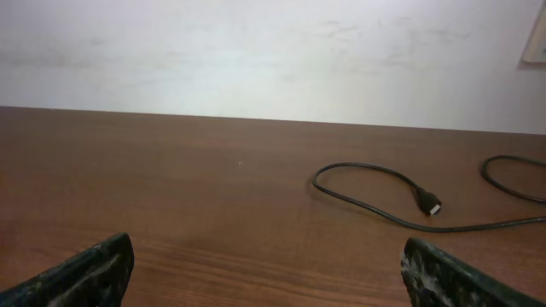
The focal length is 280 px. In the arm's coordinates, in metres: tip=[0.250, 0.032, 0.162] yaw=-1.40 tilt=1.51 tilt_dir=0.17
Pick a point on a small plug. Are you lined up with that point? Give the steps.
Small plug: pixel (429, 204)
Spot straight below the gripper: below the picture
Error right in the picture ≈ 0.201 m
Error up in the picture ≈ 0.218 m
Picture right, in the arm's axes = (cos(yaw), sin(yaw)) = (cos(-1.40), sin(-1.40)) = (0.170, -0.985)
Picture up, in the arm's axes = (-sin(yaw), cos(yaw)) = (0.985, 0.170)
Move = error right × picture right + error up × picture up = 0.201 × (0.170, -0.985) + 0.218 × (0.985, 0.170) = (0.249, -0.161) m
New position = tip + move = (0.250, 0.032) + (0.249, -0.161) = (0.499, -0.129) m
Length of the move = √(0.249² + (-0.161)²) = 0.297 m
Lined up (within 0.02 m)? 0.297 ≥ 0.02, so no
